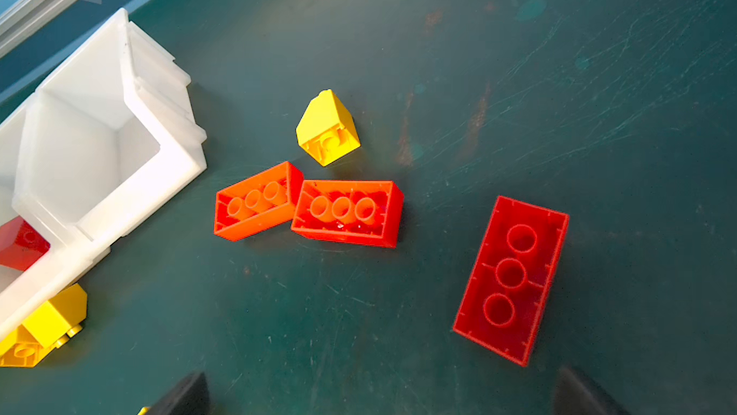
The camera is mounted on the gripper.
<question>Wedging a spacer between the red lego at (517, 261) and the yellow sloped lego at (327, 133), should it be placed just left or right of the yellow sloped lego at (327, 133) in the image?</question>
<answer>right</answer>
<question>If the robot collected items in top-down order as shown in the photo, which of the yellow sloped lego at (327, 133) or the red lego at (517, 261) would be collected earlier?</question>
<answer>the yellow sloped lego</answer>
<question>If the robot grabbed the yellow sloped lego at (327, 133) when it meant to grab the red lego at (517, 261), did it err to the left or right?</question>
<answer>left</answer>
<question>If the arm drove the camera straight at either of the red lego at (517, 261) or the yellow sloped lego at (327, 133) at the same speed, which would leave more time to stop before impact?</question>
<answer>the yellow sloped lego</answer>
